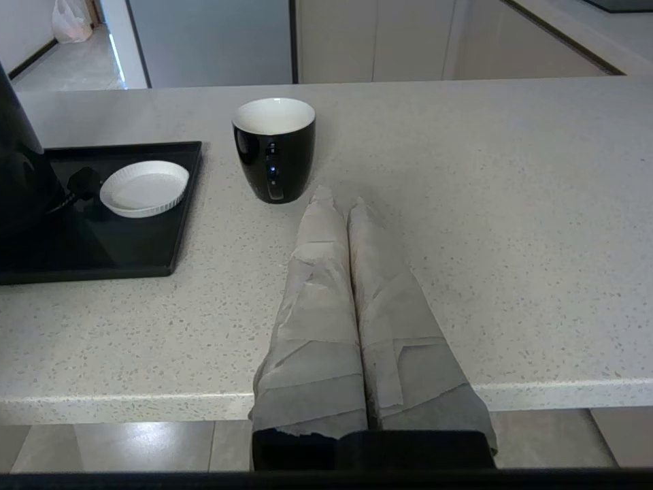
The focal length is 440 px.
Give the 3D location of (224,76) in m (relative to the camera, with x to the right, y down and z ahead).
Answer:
(-0.430, -0.709, 1.831)

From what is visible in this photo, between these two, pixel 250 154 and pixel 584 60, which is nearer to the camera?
pixel 250 154

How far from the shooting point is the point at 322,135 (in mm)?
624

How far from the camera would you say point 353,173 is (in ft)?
1.80

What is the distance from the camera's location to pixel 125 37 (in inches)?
68.42

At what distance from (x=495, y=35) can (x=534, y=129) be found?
112.3 cm

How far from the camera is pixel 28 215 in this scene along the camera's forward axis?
0.46 metres

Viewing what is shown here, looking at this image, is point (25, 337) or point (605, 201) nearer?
point (25, 337)

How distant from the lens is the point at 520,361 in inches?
13.68

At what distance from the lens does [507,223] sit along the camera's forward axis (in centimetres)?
47.9

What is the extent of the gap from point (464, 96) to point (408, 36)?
4.468 ft

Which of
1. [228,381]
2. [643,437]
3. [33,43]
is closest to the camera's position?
[228,381]

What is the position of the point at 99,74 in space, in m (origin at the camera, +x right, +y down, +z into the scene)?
(-1.636, -1.228, 3.078)

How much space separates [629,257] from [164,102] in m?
0.68

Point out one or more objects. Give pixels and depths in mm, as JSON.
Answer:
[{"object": "cup", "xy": [274, 150], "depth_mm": 437}]

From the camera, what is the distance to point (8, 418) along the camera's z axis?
1.063 feet

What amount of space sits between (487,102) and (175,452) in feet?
3.38

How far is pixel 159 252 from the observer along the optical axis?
433mm
